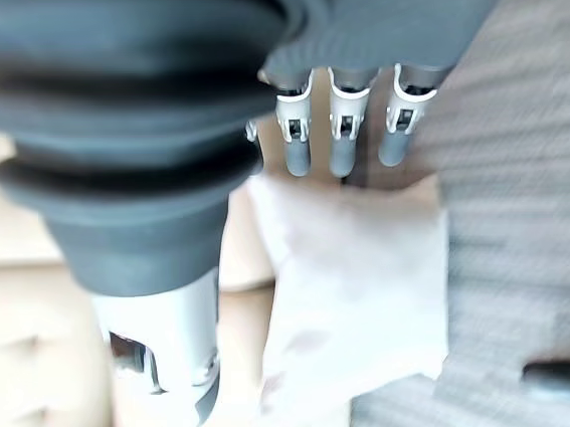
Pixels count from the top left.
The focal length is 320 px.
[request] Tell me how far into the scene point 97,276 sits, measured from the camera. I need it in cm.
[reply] 6
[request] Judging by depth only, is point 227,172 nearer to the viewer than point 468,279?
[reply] yes
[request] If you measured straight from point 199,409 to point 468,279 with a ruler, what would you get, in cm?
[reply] 62
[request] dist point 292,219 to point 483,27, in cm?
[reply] 50
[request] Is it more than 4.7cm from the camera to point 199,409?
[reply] yes
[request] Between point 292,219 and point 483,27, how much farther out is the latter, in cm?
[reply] 17
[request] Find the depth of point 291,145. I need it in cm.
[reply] 15
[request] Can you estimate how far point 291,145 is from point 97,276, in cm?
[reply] 11
